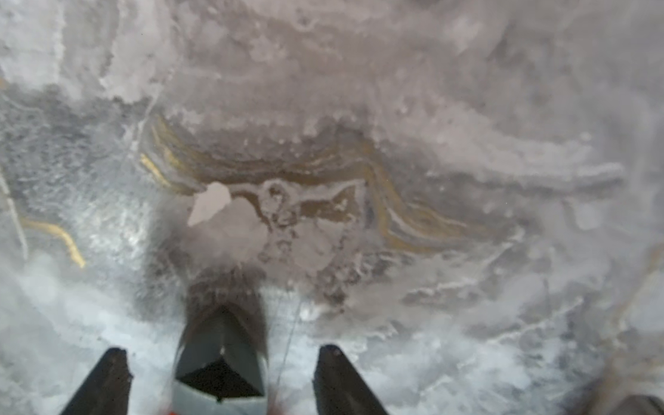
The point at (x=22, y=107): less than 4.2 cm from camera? No.
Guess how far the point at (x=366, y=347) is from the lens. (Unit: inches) 4.5 in.
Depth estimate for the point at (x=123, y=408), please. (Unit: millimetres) Maybe 88 mm.
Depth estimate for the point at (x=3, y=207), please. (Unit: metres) It's roughly 0.082 m from the lens.
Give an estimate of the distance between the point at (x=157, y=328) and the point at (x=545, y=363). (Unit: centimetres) That's roughly 9.8 cm.
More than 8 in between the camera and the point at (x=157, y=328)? No.
